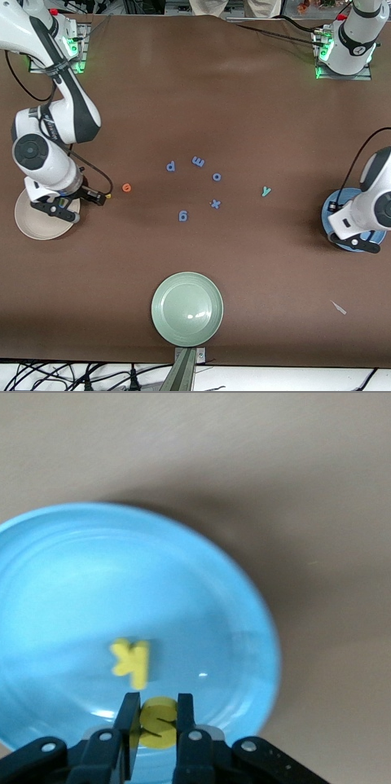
The camera sees the blue plate at 12,597 at a depth of 0.181 m.
In camera coordinates, pixel 329,571 has a depth of 0.184 m.
Of pixel 292,434 and pixel 16,629, nearest the camera position is pixel 292,434.
